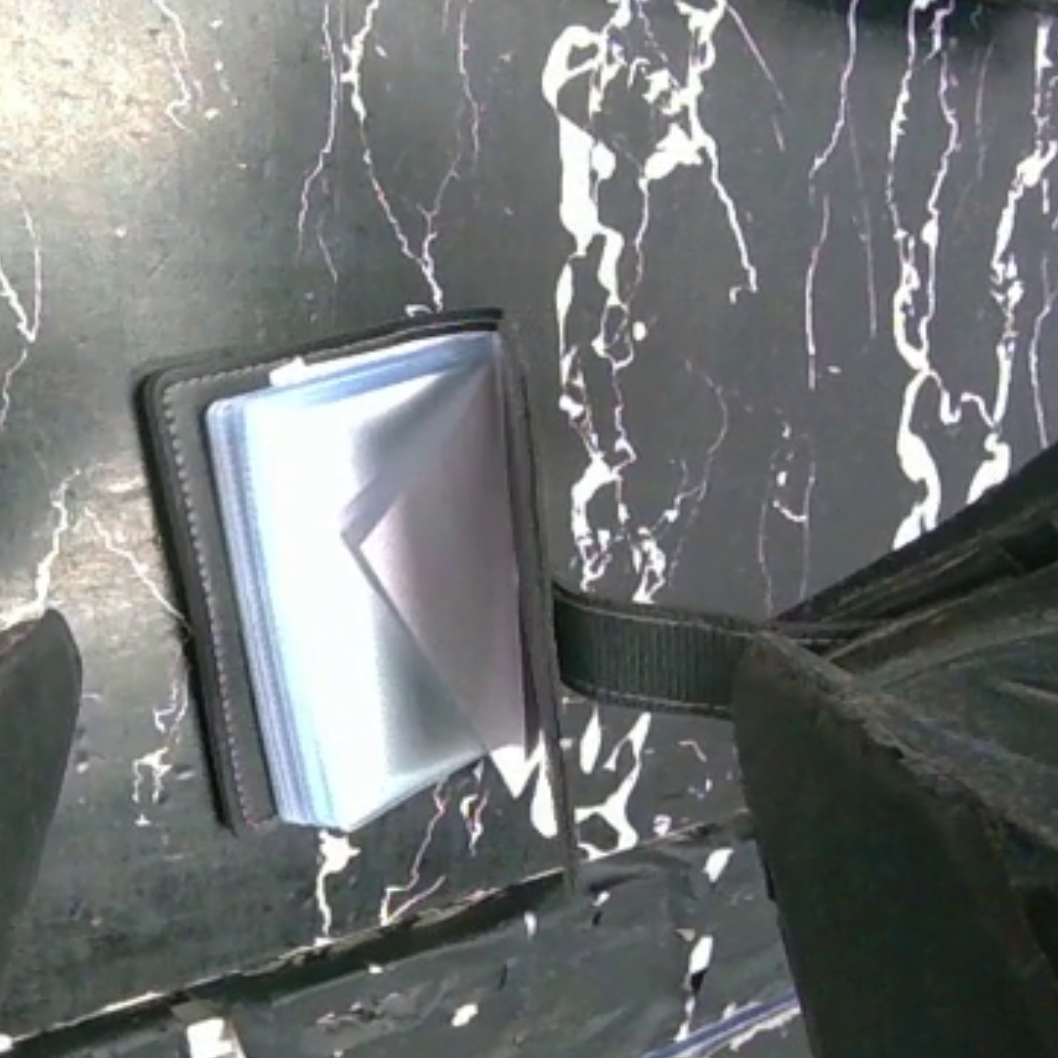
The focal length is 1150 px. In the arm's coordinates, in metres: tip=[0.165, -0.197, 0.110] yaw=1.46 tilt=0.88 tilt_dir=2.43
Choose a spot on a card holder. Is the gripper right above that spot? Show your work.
Card holder: pixel (347, 487)
Where the gripper would land: (131, 531)
Error right in the picture ≈ 0.042 m
Error up in the picture ≈ 0.007 m
Picture right, in the arm's axes = (cos(yaw), sin(yaw)) = (cos(1.46), sin(1.46)) = (0.111, 0.994)
Picture up, in the arm's axes = (-sin(yaw), cos(yaw)) = (-0.994, 0.111)
Move = error right × picture right + error up × picture up = 0.042 × (0.111, 0.994) + 0.007 × (-0.994, 0.111) = (-0.002, 0.043) m
New position = tip + move = (0.165, -0.197) + (-0.002, 0.043) = (0.163, -0.154) m
Distance to move = √((-0.002)² + 0.043²) = 0.043 m
Lined up (within 0.02 m)? 0.043 ≥ 0.02, so no
